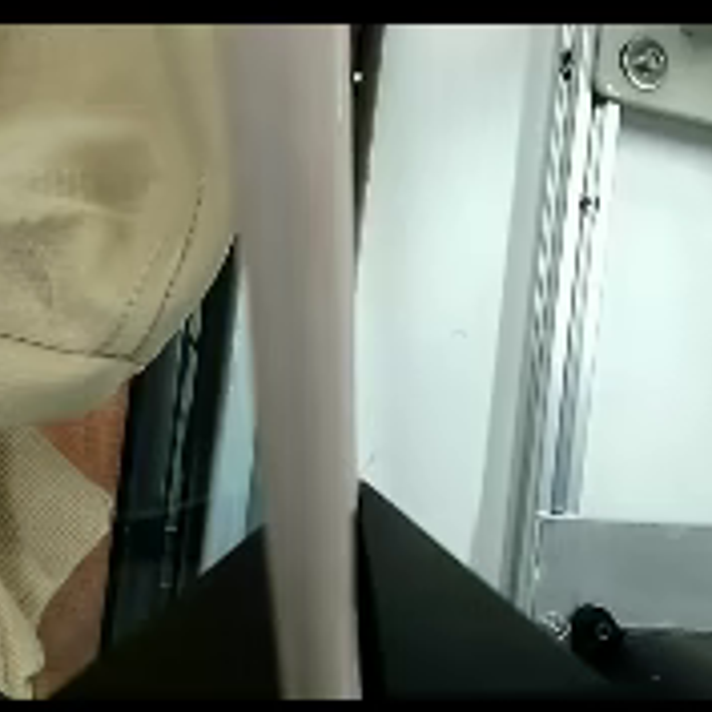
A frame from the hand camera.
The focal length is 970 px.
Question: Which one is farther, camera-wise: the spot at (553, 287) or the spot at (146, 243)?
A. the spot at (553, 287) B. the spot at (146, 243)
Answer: A

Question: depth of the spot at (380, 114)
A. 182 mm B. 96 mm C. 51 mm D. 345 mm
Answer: D

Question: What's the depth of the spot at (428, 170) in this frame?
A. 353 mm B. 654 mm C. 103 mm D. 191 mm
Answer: A

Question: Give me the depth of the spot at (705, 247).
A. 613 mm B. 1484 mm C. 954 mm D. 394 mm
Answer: D

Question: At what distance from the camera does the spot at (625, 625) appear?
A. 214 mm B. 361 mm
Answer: B

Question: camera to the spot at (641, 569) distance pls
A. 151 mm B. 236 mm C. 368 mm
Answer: C

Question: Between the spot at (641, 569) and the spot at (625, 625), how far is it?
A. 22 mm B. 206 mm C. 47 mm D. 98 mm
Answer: A

